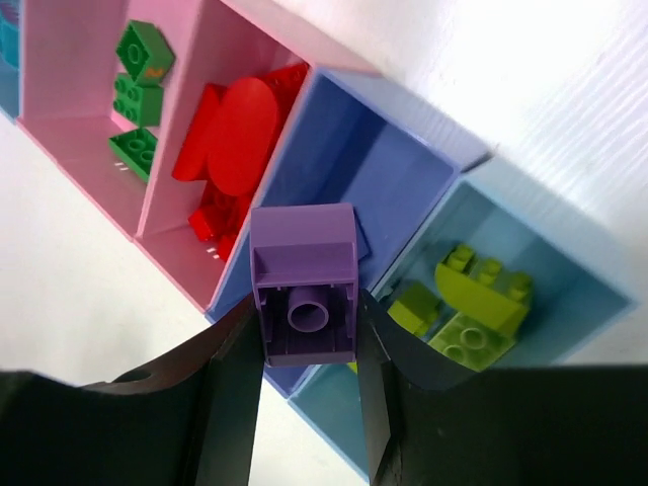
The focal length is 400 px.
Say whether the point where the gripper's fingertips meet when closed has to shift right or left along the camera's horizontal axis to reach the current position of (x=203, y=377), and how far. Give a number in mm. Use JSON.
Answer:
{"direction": "left", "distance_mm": 17}

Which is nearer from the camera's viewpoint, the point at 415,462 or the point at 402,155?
the point at 415,462

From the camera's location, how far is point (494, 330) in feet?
0.685

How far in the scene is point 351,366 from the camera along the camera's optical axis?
0.882 ft

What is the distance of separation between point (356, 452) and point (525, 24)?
23.8cm

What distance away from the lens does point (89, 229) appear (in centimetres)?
44.2

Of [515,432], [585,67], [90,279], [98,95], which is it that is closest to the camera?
[515,432]

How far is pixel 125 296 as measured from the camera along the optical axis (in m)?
0.444

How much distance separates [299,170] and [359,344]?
121mm

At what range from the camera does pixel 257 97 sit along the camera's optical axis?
201 mm

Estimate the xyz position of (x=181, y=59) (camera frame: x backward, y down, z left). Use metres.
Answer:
(-0.205, -0.097, 0.075)

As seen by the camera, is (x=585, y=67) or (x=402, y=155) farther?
(x=402, y=155)

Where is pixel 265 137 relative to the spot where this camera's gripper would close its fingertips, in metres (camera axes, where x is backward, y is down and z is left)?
(-0.055, -0.075, 0.025)

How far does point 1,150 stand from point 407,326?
1.817ft

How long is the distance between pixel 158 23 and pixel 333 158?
0.184 m

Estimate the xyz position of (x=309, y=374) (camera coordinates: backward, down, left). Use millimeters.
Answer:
(-227, 73, 9)

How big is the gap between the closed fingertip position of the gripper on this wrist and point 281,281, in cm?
3.6

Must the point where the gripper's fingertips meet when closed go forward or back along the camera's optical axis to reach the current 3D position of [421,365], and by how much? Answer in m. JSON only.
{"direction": "back", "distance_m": 0.072}

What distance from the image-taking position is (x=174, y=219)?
28.5cm

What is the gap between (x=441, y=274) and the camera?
0.675 ft

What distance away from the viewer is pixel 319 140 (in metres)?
0.208

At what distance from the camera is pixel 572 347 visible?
14.8cm

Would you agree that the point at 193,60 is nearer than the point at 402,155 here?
Yes

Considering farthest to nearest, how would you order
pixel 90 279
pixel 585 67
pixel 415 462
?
pixel 90 279
pixel 585 67
pixel 415 462

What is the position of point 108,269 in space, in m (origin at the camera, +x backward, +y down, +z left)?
(-0.446, 0.027, 0.244)

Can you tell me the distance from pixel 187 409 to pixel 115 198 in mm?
272

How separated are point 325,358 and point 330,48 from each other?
159mm
